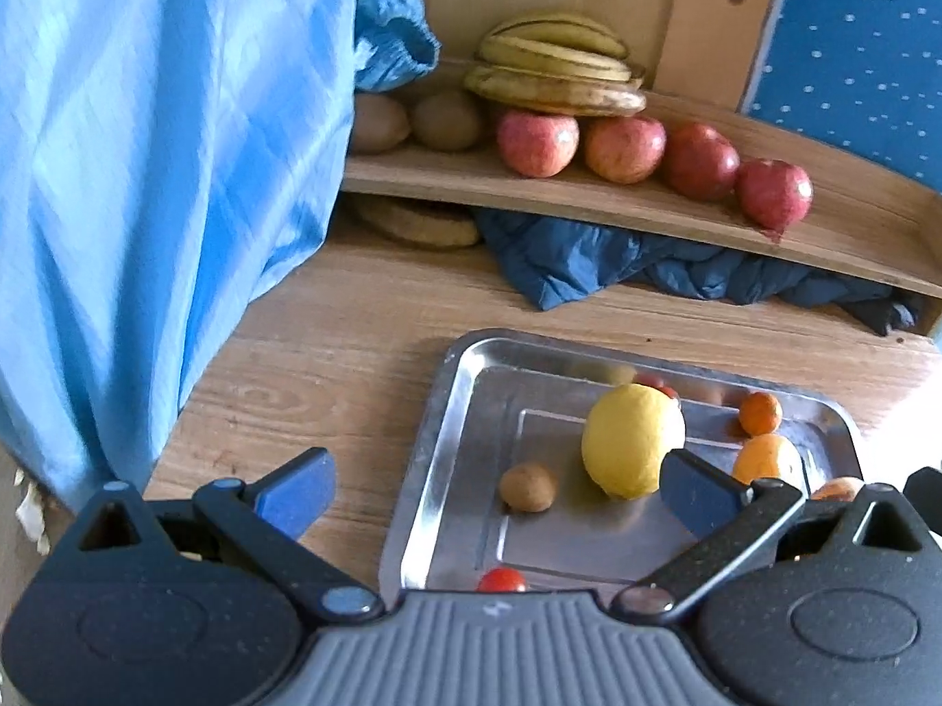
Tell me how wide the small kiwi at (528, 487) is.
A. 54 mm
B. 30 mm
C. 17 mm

B

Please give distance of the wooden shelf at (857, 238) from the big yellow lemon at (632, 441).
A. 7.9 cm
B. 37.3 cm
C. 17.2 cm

B

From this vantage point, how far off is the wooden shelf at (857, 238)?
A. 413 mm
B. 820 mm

A

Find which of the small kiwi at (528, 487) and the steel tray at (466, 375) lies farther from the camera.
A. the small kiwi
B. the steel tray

B

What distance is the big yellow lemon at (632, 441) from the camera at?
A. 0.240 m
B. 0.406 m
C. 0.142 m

A

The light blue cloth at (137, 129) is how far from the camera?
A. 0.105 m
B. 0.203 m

B

